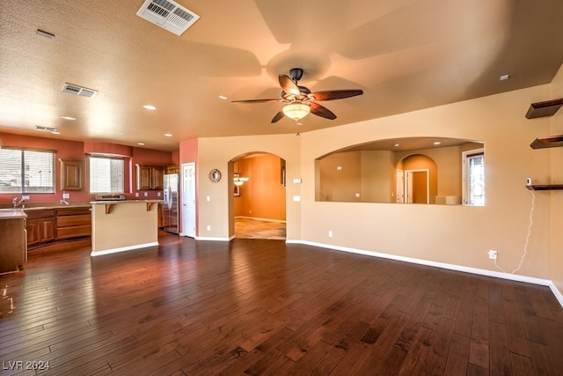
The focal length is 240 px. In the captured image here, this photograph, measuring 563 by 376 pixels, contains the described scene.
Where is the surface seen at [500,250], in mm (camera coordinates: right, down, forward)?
(3283, 938, 3529)

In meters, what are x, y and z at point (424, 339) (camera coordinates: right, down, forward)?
(1.30, 1.38, 2.14)

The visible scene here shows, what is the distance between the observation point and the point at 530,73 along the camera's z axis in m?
2.86

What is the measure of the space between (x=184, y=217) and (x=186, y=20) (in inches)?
236

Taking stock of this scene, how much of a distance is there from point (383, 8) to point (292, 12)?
69 cm

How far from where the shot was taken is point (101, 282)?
3.52 metres

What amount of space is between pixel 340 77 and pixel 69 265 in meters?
5.54

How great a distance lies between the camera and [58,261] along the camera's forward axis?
177 inches

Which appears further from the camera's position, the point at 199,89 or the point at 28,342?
the point at 199,89

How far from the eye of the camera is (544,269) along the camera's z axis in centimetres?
325

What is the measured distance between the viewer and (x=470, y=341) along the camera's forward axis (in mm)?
2111

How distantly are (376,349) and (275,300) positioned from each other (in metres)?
1.25

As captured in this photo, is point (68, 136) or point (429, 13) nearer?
point (429, 13)

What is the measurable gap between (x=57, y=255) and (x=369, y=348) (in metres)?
6.19

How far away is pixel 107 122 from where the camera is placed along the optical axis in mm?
4852

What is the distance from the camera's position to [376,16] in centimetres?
187

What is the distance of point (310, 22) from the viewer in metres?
1.94

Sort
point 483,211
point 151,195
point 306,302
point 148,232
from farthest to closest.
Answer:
1. point 151,195
2. point 148,232
3. point 483,211
4. point 306,302

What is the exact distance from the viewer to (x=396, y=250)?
14.8ft

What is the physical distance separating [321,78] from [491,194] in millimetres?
3133

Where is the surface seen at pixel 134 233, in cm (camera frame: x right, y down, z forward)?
(-344, 107, 548)

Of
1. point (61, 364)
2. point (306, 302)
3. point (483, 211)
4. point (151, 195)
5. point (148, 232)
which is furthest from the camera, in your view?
point (151, 195)

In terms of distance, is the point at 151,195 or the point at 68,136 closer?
the point at 68,136
